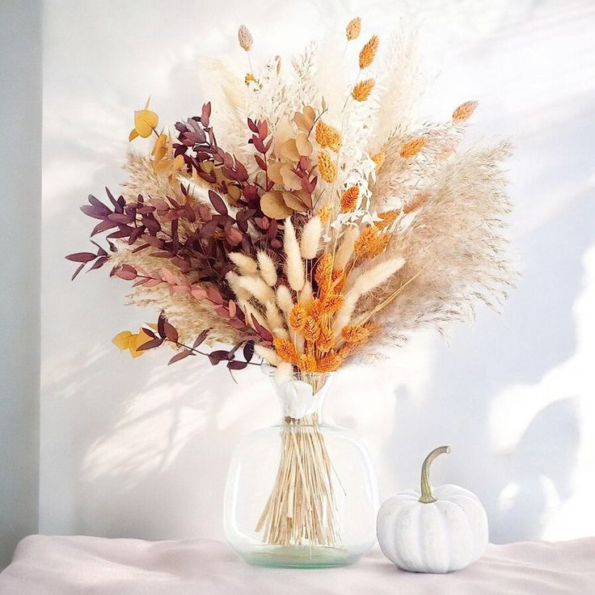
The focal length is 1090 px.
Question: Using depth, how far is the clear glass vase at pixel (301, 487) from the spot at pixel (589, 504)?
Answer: About 44.0 cm.

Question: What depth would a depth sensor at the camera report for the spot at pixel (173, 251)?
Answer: About 109.7 cm.

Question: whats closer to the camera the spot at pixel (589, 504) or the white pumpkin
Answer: The white pumpkin.

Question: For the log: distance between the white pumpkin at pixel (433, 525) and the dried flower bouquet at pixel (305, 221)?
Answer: About 33.8 cm.

